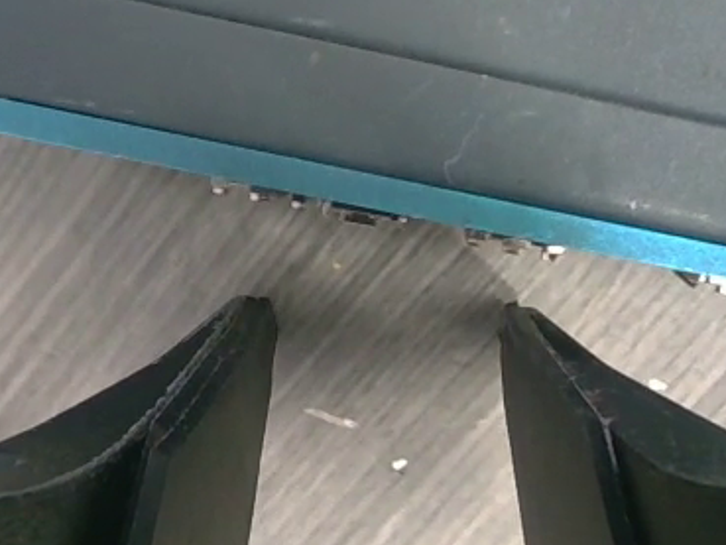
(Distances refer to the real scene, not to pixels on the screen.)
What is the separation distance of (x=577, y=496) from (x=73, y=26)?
85mm

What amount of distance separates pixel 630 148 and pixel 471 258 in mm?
54

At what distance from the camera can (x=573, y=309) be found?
15.4 centimetres

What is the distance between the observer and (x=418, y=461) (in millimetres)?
165

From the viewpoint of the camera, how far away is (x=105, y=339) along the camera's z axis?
0.519 ft

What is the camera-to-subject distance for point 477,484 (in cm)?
16.7

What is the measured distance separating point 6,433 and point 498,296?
105mm

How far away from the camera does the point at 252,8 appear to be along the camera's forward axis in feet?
0.317

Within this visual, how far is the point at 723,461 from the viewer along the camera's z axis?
0.074 meters

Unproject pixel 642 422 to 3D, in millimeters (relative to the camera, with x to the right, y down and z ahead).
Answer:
(32, 17, 88)

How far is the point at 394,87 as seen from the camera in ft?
0.325

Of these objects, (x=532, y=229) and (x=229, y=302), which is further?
(x=229, y=302)

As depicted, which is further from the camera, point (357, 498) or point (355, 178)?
point (357, 498)

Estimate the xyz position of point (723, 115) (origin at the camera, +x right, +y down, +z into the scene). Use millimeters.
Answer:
(48, -21, 99)

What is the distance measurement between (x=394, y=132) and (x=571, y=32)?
0.026 m

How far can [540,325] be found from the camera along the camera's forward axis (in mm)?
129

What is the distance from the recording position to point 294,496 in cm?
16.9

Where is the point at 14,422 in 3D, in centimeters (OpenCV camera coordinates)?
(-7.2, 3.1, 16.5)

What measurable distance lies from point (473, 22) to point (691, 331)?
9.0cm

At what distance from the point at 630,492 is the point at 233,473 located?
0.065 m

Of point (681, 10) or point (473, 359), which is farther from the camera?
point (473, 359)
